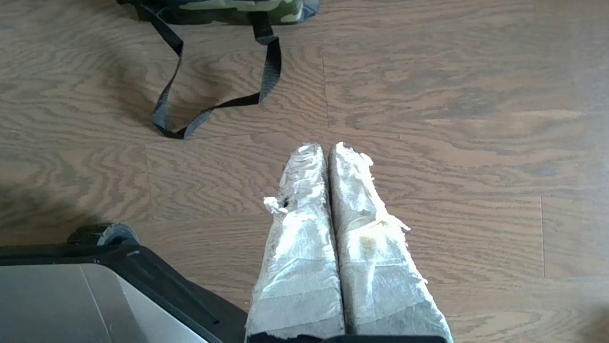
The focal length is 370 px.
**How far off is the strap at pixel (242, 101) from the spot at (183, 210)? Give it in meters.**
~0.20 m

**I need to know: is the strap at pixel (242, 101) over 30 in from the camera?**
no

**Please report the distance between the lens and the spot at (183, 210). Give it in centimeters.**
~61 cm

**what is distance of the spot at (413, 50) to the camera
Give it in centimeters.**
~58 cm

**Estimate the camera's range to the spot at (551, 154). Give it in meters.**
~0.57 m

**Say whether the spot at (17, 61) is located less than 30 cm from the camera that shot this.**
no

